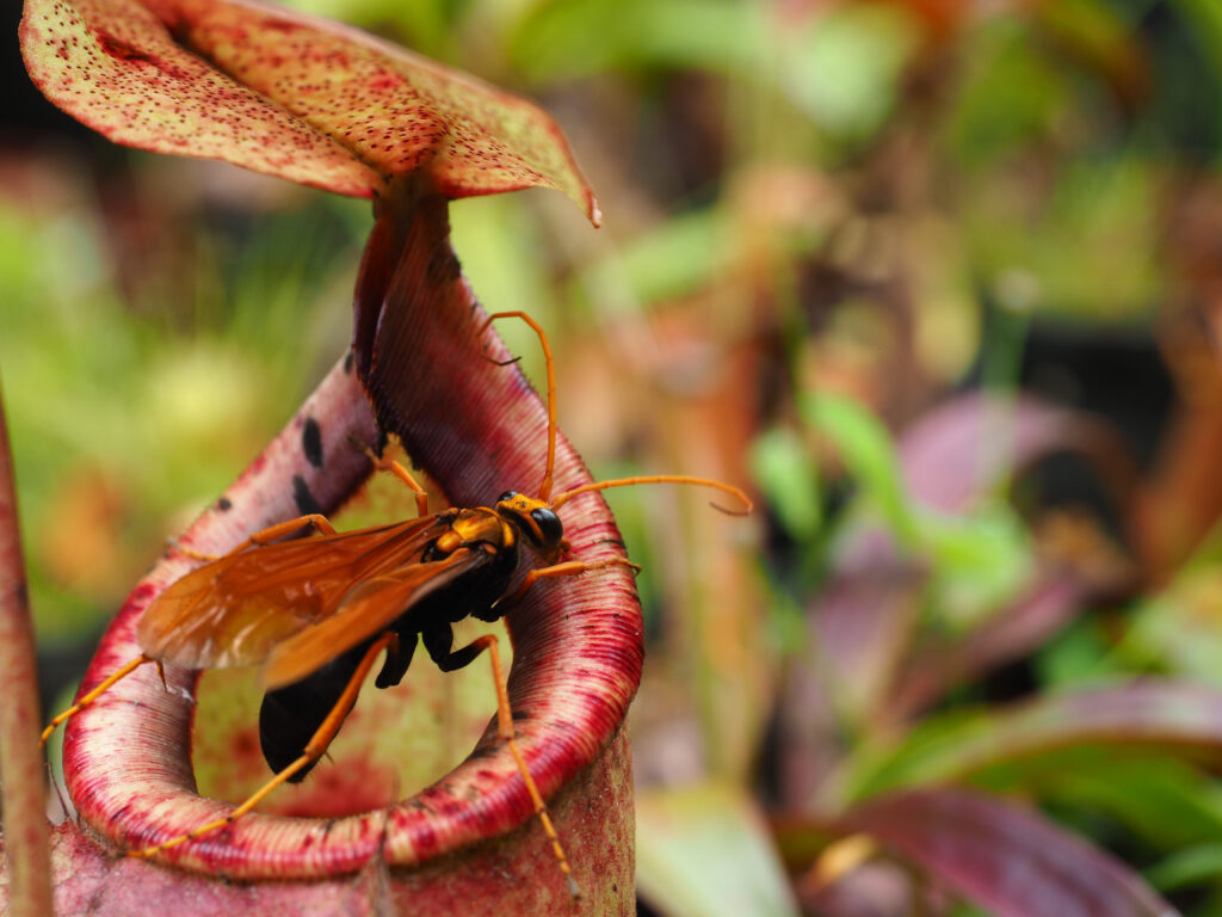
the orange wasp seen at (360,610) real width (mm) = 29
the orange wasp seen at (360,610) length estimate (mm) = 48
